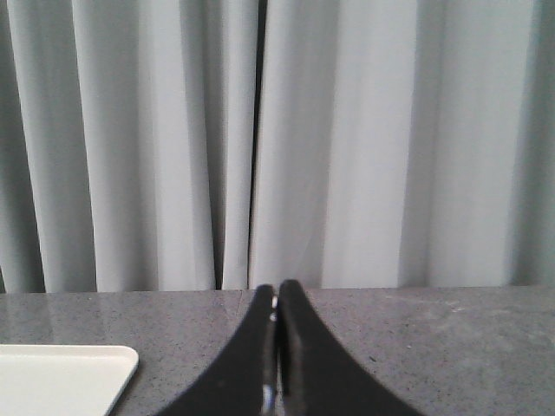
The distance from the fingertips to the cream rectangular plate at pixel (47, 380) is 445 mm.
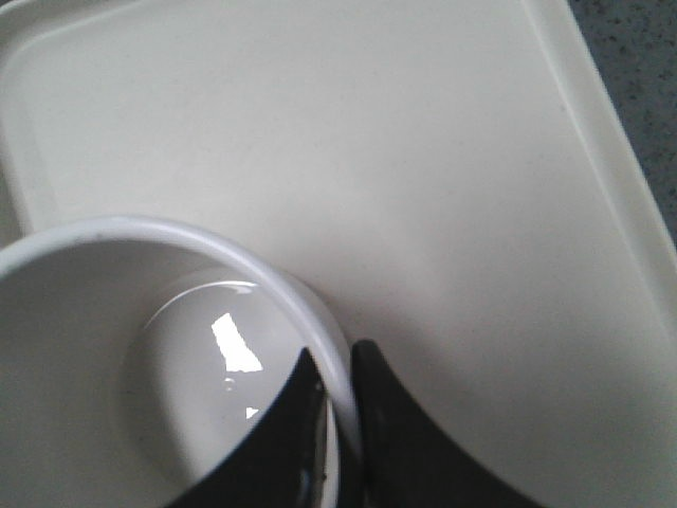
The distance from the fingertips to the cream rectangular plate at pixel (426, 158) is 107 mm.
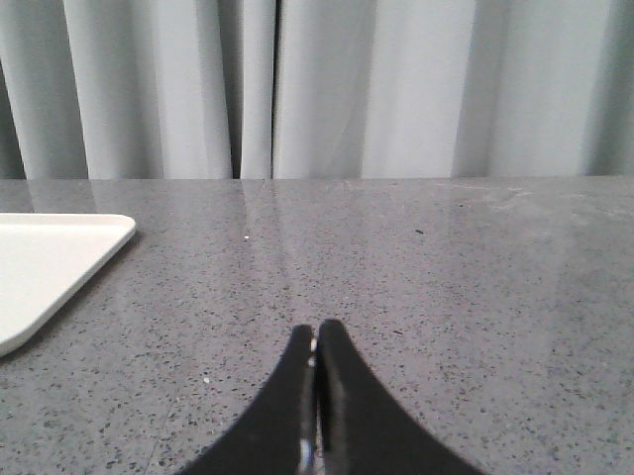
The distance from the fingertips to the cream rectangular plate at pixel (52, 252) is 373 mm.
